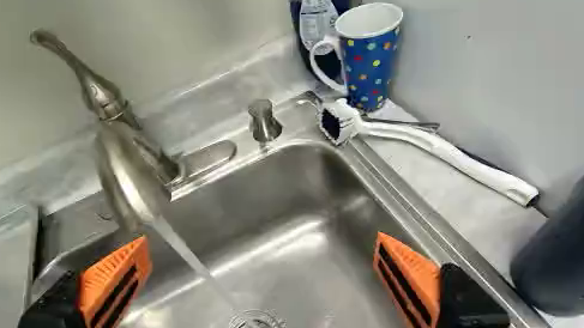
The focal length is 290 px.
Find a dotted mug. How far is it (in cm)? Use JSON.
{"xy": [363, 42], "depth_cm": 37.7}
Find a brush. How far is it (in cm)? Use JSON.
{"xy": [339, 120], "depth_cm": 42.0}
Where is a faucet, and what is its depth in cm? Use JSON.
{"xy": [140, 174], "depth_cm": 24.4}
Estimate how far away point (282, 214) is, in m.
0.582
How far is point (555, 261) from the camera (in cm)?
22.2
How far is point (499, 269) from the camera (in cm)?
30.1
